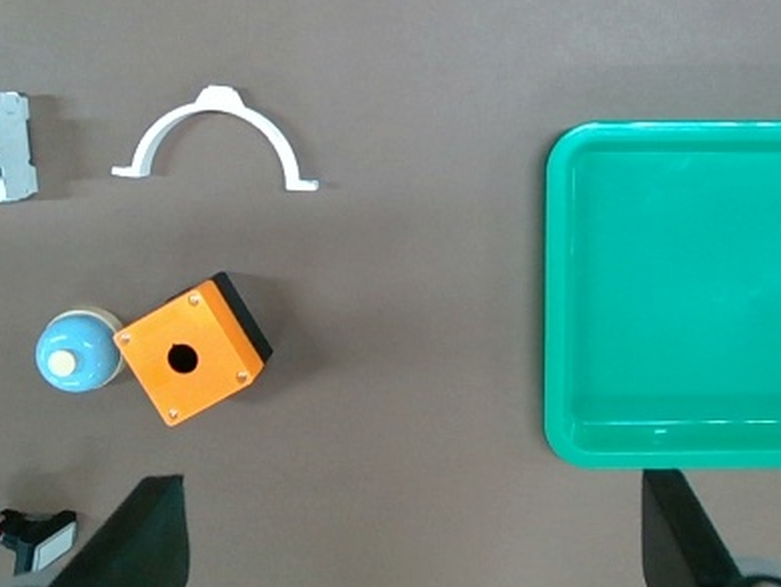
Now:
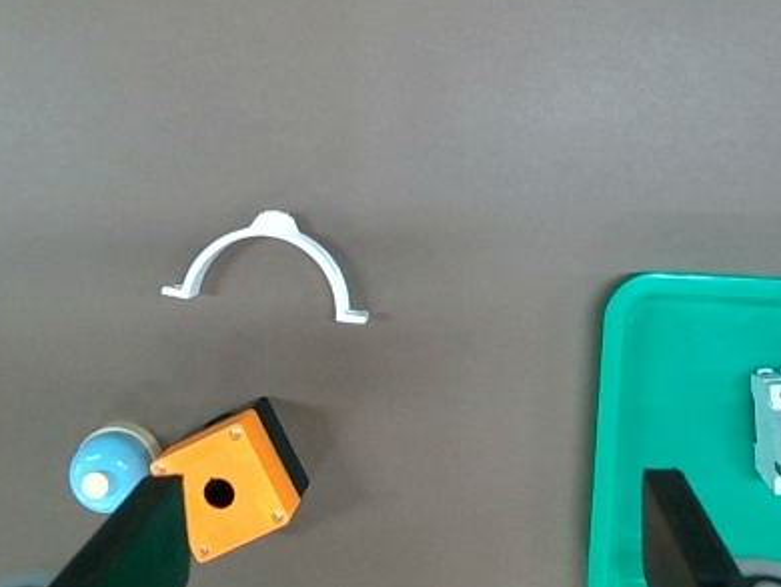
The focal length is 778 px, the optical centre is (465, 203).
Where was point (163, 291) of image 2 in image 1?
[113, 172]
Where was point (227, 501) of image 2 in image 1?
[191, 366]
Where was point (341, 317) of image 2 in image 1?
[291, 187]
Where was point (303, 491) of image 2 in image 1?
[266, 359]
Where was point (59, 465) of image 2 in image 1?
[24, 350]
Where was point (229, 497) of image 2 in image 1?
[193, 362]
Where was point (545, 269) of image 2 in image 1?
[488, 128]
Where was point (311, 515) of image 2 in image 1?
[276, 382]
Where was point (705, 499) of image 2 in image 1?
[653, 341]
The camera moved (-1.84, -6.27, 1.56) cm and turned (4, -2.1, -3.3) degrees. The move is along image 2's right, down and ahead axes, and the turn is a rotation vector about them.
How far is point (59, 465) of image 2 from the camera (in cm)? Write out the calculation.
In image 1: (24, 350)
Lens distortion: small
With the camera's turn undone = (24, 350) rotated by (-4, 2.1, 3.3) degrees = (46, 379)
Disparity in y = 379 − 465 = -86 px
Pixels from centre = 379 − 203 = 176 px
Depth = (focal length × move down − pixels from centre × move ahead) / disparity = (778 × (-6.27) − 176 × 1.56) / (-86) = (-4878.06 − 274.56) / (-86) = -5152.62 / (-86) = 59.9 cm
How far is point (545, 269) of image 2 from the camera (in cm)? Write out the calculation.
In image 1: (488, 128)
Lens distortion: small
With the camera's turn undone = (488, 128) rotated by (-4, 2.1, 3.3) degrees = (519, 185)
Disparity in y = 185 − 269 = -84 px
Pixels from centre = 185 − 203 = -18 px
Depth = (focal length × move down − pixels from centre × move ahead) / disparity = (778 × (-6.27) − (-18) × 1.56) / (-84) = (-4878.06 − (-28.08)) / (-84) = -4849.98 / (-84) = 57.7 cm
